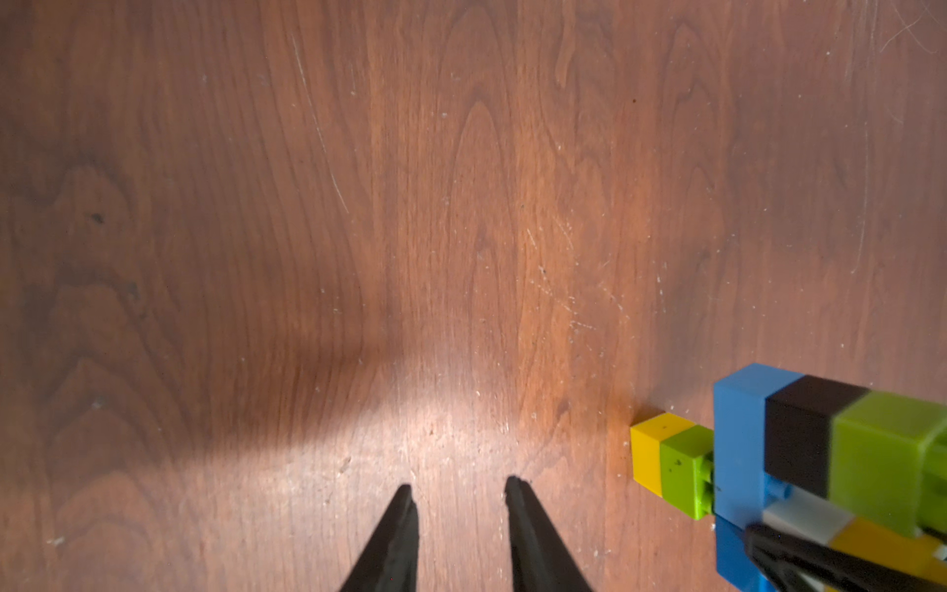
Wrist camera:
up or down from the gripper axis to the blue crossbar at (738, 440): down
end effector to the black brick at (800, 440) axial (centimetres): 3
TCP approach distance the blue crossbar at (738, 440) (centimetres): 4
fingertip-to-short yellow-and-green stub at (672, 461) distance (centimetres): 13
